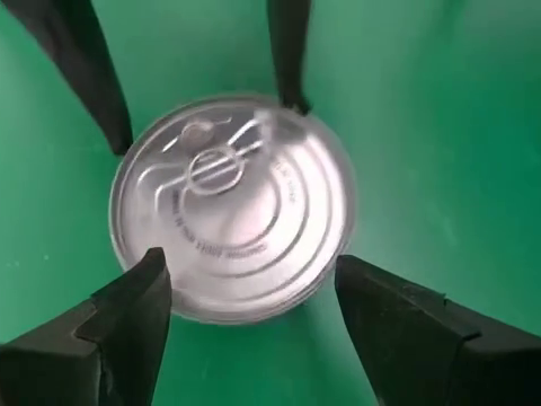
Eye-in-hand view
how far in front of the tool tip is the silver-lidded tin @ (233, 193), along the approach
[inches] 1.2 inches ahead.
